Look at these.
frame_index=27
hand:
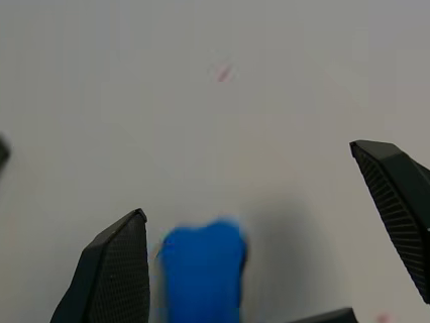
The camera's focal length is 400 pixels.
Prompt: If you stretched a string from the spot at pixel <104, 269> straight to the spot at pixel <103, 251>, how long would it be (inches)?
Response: 0.2 in

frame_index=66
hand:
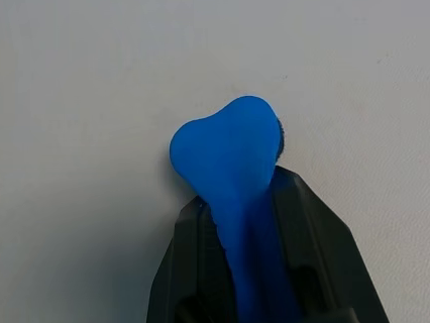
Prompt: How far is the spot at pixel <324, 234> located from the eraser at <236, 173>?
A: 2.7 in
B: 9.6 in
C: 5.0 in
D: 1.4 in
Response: D

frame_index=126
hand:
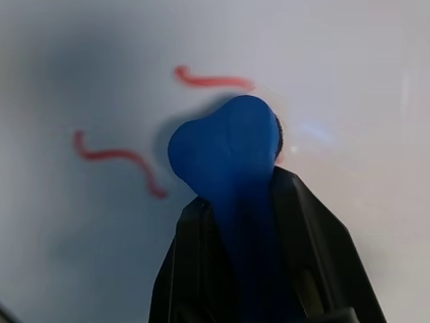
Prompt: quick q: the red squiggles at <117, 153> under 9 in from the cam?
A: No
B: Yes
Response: B

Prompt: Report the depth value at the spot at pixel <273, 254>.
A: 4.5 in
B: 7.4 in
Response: A

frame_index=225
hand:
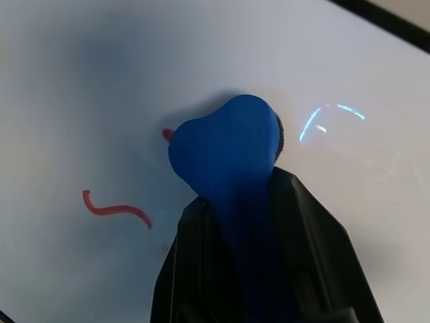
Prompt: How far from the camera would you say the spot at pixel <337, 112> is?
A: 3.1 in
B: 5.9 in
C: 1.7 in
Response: B

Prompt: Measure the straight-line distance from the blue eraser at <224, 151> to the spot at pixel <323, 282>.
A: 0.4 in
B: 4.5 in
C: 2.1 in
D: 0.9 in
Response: C

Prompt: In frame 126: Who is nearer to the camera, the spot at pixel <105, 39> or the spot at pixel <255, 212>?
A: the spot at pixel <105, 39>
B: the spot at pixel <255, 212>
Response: B

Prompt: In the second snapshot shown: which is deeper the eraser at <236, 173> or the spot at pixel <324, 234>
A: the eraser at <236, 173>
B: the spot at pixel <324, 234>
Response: A

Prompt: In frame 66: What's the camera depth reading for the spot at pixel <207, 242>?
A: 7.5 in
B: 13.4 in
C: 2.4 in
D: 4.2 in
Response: D

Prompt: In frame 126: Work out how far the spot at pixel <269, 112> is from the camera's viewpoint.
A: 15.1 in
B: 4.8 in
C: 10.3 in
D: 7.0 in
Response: B

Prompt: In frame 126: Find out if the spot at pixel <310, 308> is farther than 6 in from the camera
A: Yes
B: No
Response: B

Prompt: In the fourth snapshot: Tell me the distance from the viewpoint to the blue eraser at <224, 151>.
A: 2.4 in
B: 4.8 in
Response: B

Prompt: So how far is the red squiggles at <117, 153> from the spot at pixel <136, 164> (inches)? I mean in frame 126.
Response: 0.4 in

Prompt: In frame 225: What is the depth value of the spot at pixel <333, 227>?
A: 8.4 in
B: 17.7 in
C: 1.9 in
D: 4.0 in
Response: D

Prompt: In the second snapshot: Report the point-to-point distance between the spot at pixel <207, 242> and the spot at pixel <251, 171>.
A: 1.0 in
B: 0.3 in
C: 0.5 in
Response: A

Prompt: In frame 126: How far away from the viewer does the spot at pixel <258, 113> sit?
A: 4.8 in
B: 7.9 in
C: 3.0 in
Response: A

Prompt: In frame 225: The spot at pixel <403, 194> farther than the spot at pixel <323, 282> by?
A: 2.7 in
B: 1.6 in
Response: A

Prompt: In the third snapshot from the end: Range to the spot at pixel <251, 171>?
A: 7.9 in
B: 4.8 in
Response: B

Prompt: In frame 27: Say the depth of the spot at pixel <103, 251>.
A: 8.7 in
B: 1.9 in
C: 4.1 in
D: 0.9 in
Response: C

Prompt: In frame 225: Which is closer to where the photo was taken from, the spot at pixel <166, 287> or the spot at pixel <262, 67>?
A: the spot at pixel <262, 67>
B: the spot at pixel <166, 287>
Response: B

